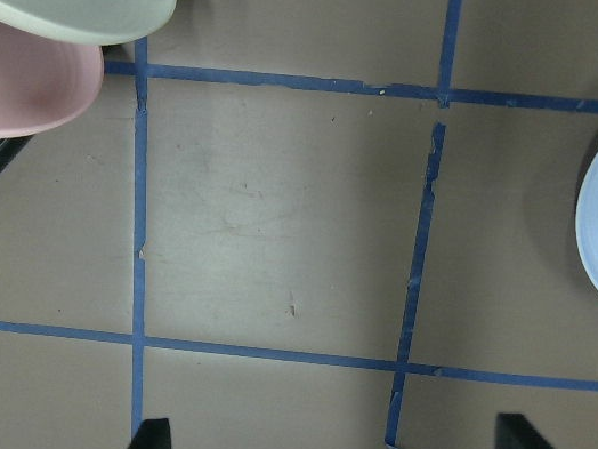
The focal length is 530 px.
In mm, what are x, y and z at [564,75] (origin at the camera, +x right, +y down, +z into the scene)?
(205, -115, 416)

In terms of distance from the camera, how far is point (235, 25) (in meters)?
0.42

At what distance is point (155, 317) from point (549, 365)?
1.171 ft

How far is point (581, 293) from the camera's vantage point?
0.46 metres

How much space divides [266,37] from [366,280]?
0.22 meters

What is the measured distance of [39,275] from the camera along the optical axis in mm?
472

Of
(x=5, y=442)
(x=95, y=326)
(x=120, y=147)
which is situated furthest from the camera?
(x=5, y=442)

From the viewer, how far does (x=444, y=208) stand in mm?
445

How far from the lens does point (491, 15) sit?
16.04 inches

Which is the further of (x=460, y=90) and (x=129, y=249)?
(x=129, y=249)

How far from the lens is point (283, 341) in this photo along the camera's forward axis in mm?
479

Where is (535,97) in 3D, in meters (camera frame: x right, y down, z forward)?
(0.185, -0.099, 0.421)

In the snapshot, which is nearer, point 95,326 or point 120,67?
point 120,67

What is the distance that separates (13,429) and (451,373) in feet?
1.40

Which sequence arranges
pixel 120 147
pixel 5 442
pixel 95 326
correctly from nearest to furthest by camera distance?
pixel 120 147 < pixel 95 326 < pixel 5 442

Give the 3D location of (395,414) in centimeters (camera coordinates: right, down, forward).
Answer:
(9.0, 17.7, 49.3)

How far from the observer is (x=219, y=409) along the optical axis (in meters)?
0.50

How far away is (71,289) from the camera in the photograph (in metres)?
0.47

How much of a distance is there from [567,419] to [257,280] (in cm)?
31.3

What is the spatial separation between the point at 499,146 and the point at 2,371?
49.4 centimetres

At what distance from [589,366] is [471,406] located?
0.356ft

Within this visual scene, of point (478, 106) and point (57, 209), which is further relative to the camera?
point (57, 209)

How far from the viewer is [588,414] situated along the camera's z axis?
0.48 metres
